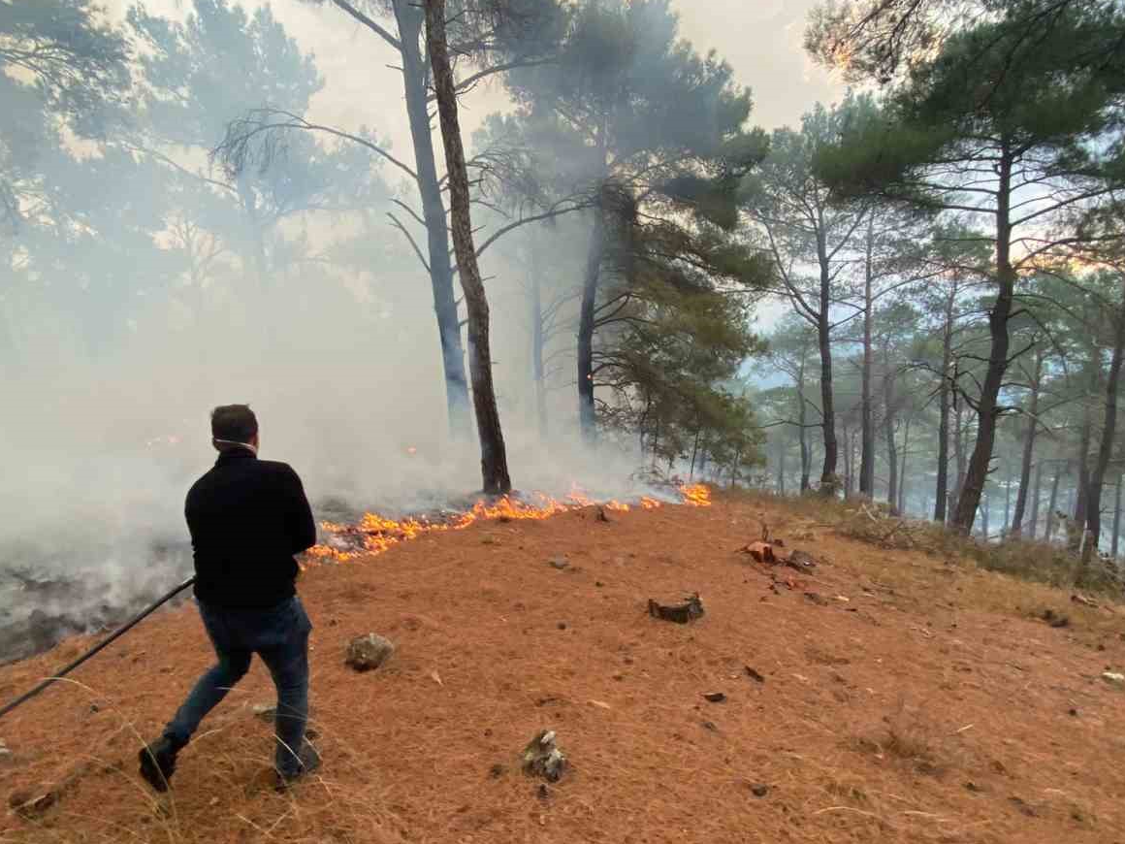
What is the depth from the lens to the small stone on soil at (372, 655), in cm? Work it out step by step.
Opposite edges: (345, 653), (393, 653)
Actual span across the line of sight: about 32.9 cm
Span in the image = 393 - 345 = 48 px
Focal length: about 580 px
Depth = focal length * actual span / span in the image = 580 * 32.9 / 48 = 397.5 cm
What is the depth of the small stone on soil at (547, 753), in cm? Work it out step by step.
Opposite edges: (547, 729), (548, 783)
Actual span across the line of sight: about 26.4 cm
Span in the image = sqrt((548 - 547)^2 + (783 - 729)^2) = 54 px
Depth = focal length * actual span / span in the image = 580 * 26.4 / 54 = 283.6 cm
